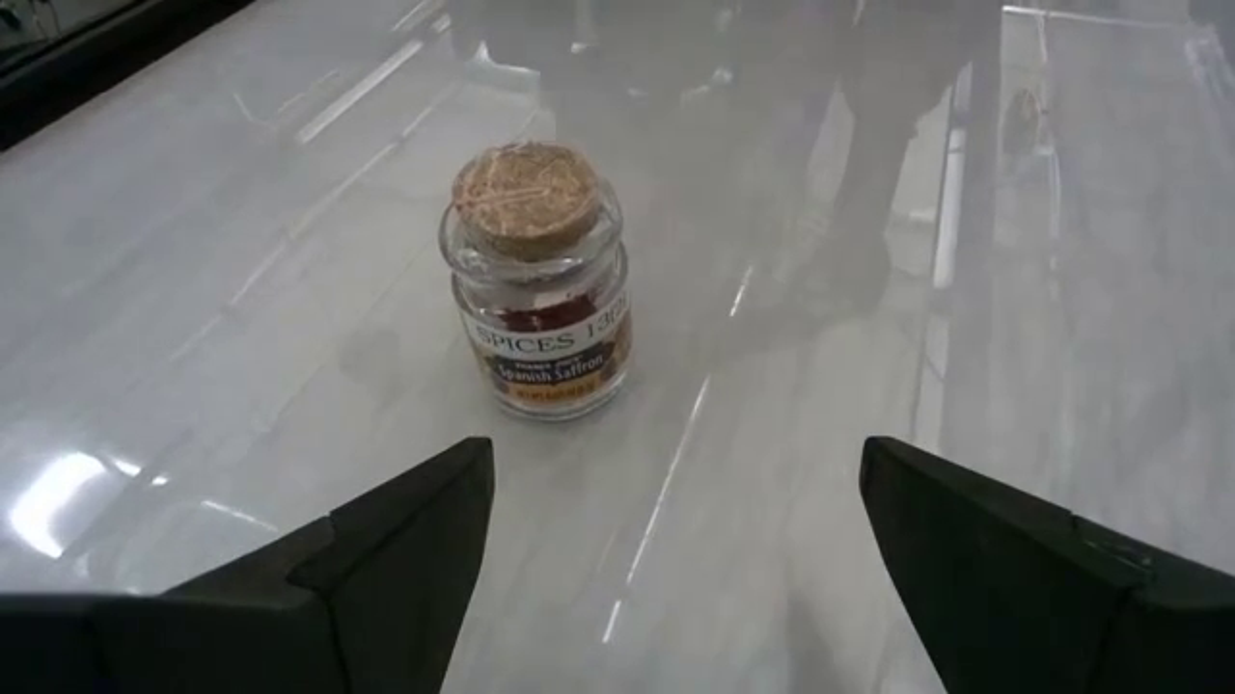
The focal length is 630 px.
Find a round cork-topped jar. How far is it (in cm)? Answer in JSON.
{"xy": [529, 238], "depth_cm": 11.8}
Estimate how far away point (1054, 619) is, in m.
0.07
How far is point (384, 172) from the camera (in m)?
0.24
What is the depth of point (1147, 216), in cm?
21.3
